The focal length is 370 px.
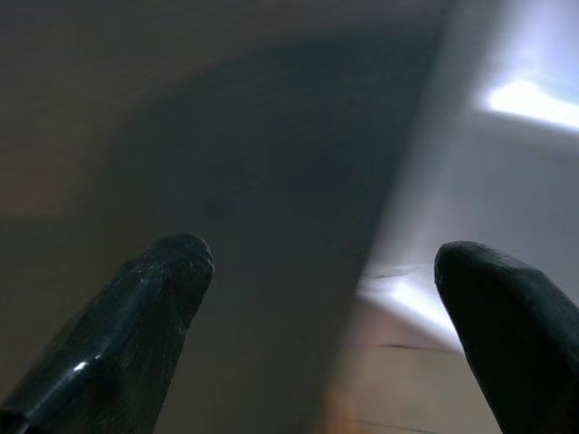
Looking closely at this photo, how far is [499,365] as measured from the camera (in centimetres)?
7.3

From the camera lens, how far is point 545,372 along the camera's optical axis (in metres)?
0.06

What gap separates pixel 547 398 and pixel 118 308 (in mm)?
72

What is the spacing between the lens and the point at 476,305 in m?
0.08

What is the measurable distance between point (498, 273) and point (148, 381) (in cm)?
7.2

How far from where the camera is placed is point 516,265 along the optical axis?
0.251 feet

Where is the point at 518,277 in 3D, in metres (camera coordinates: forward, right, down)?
(0.072, 0.044, 0.011)

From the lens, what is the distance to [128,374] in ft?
0.20

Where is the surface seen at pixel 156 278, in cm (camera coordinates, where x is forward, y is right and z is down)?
(7.2, -2.7, 1.1)

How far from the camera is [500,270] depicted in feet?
0.25

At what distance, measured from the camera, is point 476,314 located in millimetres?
81

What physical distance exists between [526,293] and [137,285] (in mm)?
71

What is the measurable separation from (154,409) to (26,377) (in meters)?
0.03

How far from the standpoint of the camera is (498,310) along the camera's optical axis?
7.2 cm

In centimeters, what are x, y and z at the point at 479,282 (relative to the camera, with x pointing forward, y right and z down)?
(8.0, 4.0, 1.4)

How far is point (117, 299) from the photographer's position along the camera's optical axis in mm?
64

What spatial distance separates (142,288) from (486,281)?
0.225 ft
